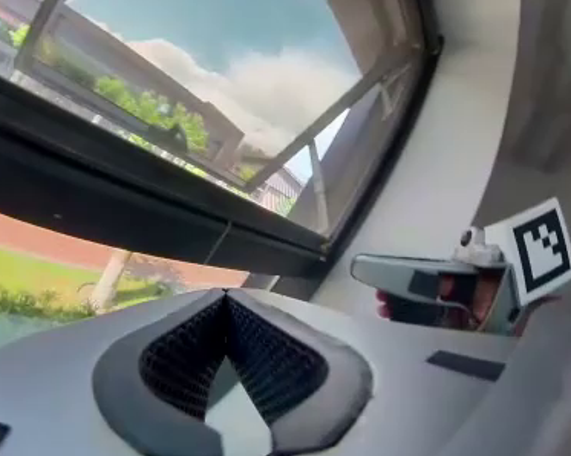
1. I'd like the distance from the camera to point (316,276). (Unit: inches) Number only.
27.4
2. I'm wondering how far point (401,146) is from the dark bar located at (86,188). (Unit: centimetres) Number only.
74.8
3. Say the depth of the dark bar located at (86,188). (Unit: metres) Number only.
0.171
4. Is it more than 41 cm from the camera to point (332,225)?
Yes
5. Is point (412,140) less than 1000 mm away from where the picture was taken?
Yes
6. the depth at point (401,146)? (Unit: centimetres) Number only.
64.9
